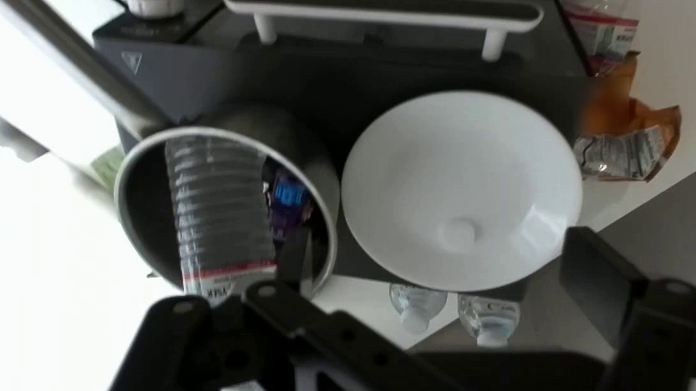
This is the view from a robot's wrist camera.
Between the point at 514,117 and the point at 575,389, the more distant from the lens is the point at 514,117.
Between the point at 213,173 and the point at 130,274, the more distant from the lens is the point at 130,274.
Between the point at 205,61 and the point at 114,364, the more distant from the lens is the point at 114,364.
The point at 107,238 sits 25.3 inches from the camera.
From the point at 514,117 to the point at 575,389 it is 9.6 inches.
The segment joining the point at 107,238 and the point at 205,61 has a length of 16.0 inches.
